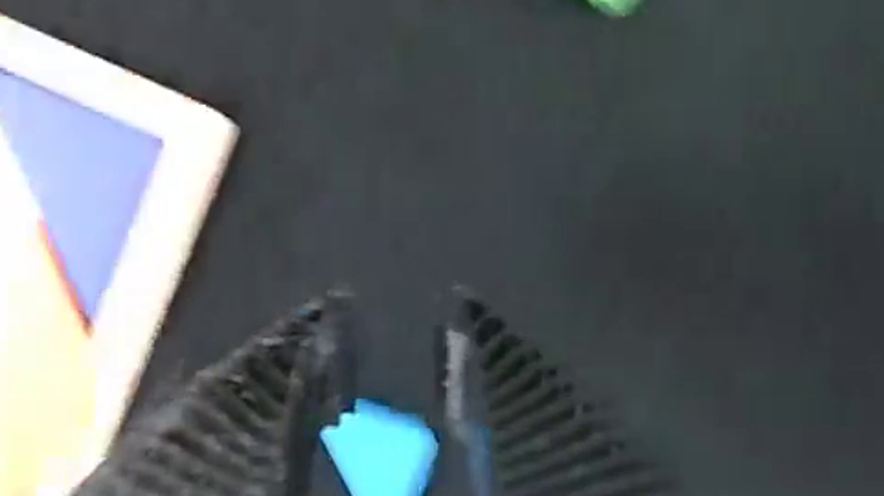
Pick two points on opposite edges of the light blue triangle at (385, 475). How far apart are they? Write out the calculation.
True span ≈ 2.6 cm
Edge pixels: (350, 495), (438, 447)
Apparent span = √((438 − 350)² + (495 − 447)²) = 100 px
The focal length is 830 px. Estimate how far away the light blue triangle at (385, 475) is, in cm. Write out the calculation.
Distance from the camera = focal length × true span ÷ apparent span = 830 × 2.6 ÷ 100 = 21.6 cm
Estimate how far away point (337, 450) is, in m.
0.212
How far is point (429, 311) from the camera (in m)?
0.218
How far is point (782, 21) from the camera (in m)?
0.224
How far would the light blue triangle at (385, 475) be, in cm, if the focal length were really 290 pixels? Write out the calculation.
Distance from the camera = focal length × true span ÷ apparent span = 290 × 2.6 ÷ 100 = 7.5 cm
